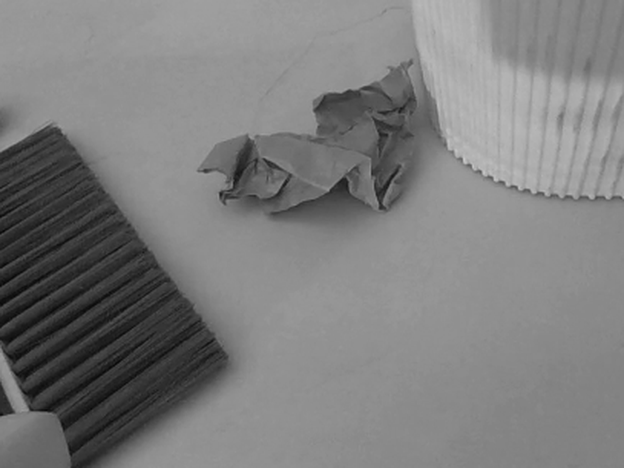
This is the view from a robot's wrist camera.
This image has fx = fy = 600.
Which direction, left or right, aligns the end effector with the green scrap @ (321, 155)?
That's left.
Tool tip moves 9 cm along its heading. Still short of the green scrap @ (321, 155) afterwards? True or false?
true
